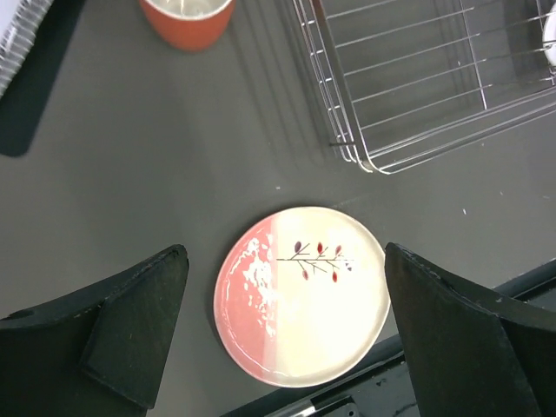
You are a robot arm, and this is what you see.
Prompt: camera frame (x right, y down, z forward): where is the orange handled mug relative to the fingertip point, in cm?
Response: (-7.2, -15.9, 10.7)

